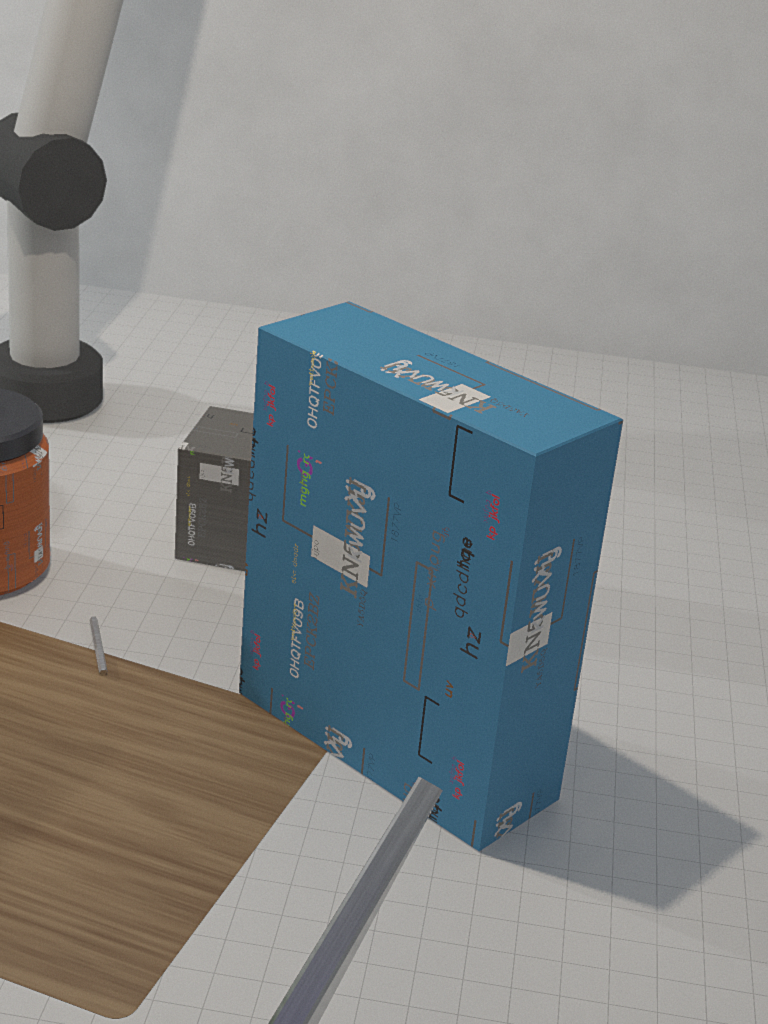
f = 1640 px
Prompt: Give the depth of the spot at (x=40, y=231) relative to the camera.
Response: 105.7 centimeters

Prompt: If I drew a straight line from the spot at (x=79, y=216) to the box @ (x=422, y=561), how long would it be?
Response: 44.9 centimeters

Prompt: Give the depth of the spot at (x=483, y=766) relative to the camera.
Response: 73.1 centimeters

